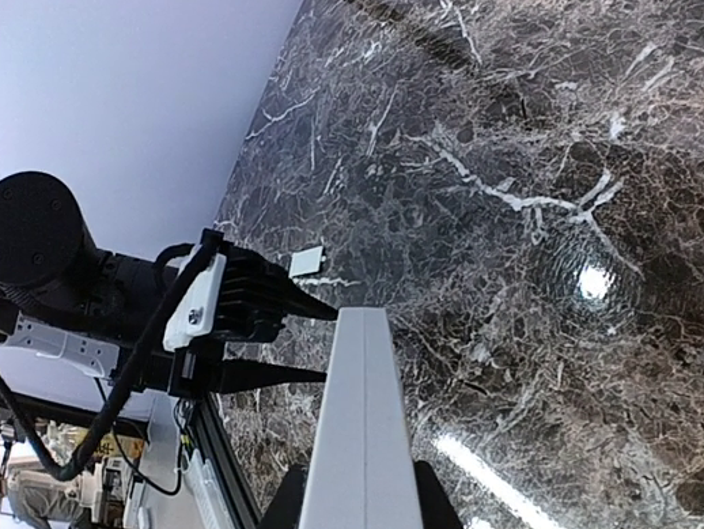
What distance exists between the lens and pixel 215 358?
252mm

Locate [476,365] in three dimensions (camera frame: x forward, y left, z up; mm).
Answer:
(240, -66, -54)

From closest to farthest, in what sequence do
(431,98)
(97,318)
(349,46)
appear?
(97,318)
(431,98)
(349,46)

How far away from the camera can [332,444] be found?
8.7cm

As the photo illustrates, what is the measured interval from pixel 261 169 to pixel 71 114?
1.272ft

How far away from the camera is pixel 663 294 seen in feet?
0.53

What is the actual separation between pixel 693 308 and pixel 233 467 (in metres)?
0.47

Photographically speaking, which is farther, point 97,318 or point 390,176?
point 390,176

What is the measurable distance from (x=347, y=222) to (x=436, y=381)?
0.18 meters

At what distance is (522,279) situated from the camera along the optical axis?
0.23 m

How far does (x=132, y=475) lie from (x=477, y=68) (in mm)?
994

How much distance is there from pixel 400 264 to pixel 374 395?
21.6 centimetres

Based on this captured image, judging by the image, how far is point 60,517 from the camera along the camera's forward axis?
2.68m

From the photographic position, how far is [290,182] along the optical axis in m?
0.54

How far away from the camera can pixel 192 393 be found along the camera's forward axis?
246mm

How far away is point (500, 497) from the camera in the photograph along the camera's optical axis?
0.658 feet

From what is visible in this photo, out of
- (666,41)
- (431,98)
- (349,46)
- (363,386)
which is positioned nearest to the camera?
(363,386)

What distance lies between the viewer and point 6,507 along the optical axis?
9.369 ft

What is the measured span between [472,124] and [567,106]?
76 mm

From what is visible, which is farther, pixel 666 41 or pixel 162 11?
pixel 162 11

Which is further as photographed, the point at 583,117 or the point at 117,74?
the point at 117,74

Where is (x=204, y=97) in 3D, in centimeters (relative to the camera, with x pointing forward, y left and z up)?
(78.9, 27.2, 30.5)

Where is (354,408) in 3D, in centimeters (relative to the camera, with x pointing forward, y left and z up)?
(10.2, 0.0, -3.2)
